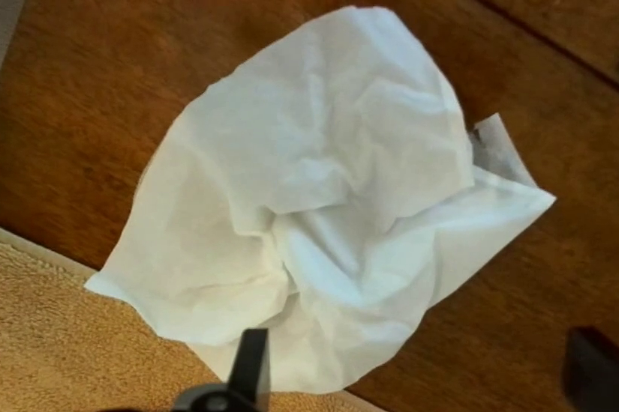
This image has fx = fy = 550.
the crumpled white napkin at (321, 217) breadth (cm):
14.9
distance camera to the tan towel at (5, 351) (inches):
10.8
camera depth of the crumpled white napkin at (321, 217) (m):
0.208
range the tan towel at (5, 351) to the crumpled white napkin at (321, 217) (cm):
18.0
